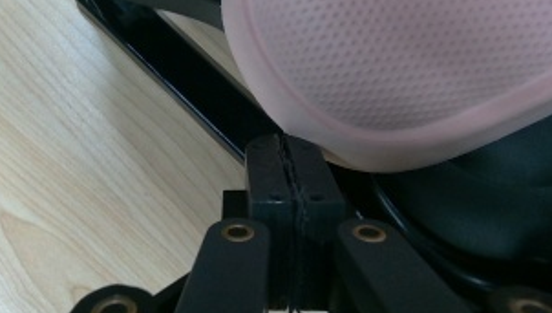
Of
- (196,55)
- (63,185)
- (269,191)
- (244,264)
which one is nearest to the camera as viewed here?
(244,264)

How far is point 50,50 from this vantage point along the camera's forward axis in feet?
0.748

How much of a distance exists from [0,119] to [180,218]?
0.387ft

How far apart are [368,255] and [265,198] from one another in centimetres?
2.4

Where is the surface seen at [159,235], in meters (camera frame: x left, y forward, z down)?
(0.062, 0.208, 0.042)

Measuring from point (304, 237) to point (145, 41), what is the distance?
0.613 feet

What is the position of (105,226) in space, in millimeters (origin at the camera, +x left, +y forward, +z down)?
(91, 206, 37)

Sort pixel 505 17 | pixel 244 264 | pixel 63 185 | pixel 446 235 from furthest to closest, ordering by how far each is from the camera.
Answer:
pixel 63 185 > pixel 446 235 > pixel 505 17 > pixel 244 264

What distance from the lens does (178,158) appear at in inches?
8.69

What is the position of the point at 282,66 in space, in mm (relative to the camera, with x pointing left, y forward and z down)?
(-2, 103, -23)

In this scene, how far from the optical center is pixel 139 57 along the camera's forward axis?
0.225 meters

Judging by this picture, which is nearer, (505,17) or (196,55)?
(505,17)

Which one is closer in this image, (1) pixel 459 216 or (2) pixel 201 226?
(1) pixel 459 216

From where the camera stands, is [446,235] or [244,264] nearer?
[244,264]

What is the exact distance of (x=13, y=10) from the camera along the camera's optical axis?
0.232m

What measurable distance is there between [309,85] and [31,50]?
201 mm

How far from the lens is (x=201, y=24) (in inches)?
9.65

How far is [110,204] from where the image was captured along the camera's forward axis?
20.9 centimetres

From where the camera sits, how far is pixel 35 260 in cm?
19.6

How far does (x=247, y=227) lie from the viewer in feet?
0.244

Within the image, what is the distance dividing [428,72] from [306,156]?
1.93 inches

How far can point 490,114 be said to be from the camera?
0.119 metres
